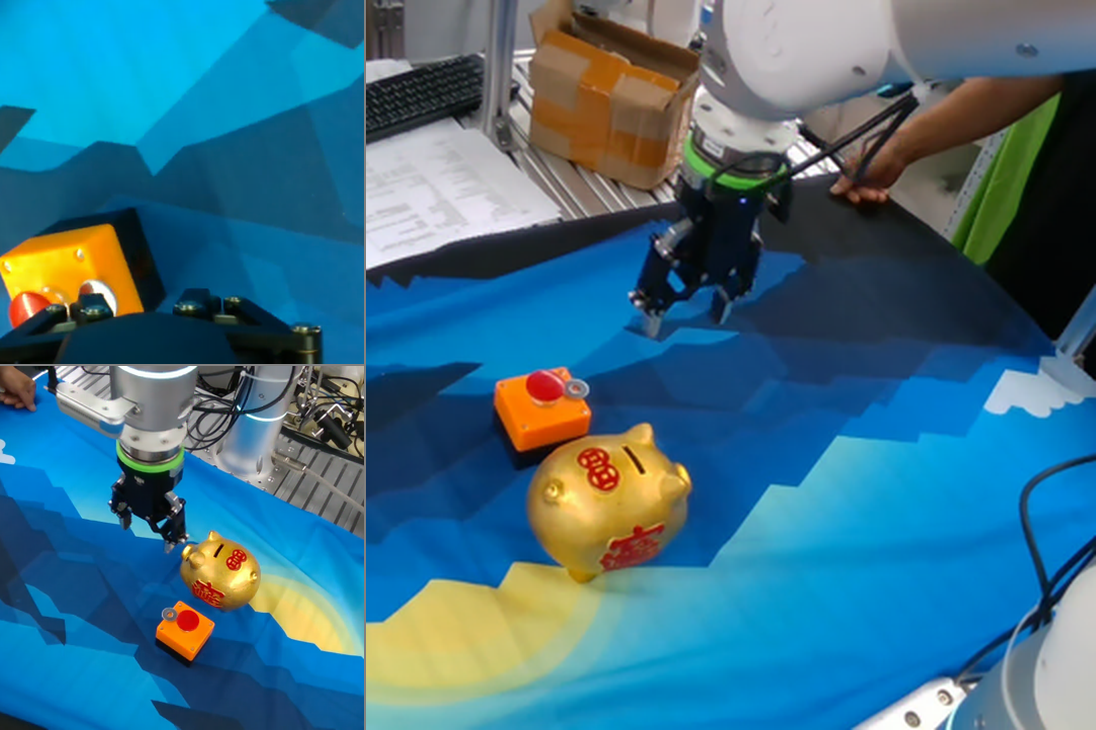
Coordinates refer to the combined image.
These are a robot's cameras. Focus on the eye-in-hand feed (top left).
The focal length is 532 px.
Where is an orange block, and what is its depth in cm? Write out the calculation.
Position in the image: (76, 272)
Endpoints: (5, 285), (151, 257)
Apparent span = sqrt((151 - 5)**2 + (285 - 257)**2) = 149 px
Real span ~ 10.1 cm
Depth = focal length * real span / apparent span = 532 * 10.1 / 149 = 36.1 cm
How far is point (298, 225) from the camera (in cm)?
32.1
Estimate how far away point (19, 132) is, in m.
0.405
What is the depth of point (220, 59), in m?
0.315
